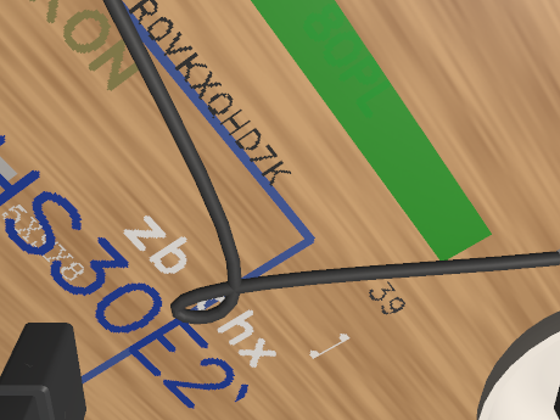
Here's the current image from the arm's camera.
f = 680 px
Prompt: From where the camera is, is point (266, 409) the more distant one compared to point (436, 207)?
Response: yes

Prompt: From where the camera is, is point (421, 116) the more distant one compared to point (129, 362)?
Response: no

Prompt: How far is point (330, 206) from where the picture was taken? Tell me briefly.
Response: I'd say 8.8 in.

Prompt: what's the real distance point (436, 207) to point (129, 362)
Tell me briefly.
Response: roughly 4.9 in

Prompt: Distance between point (421, 116) and point (266, 409) please
Tell me briefly.
Response: It comes to 5.1 in.

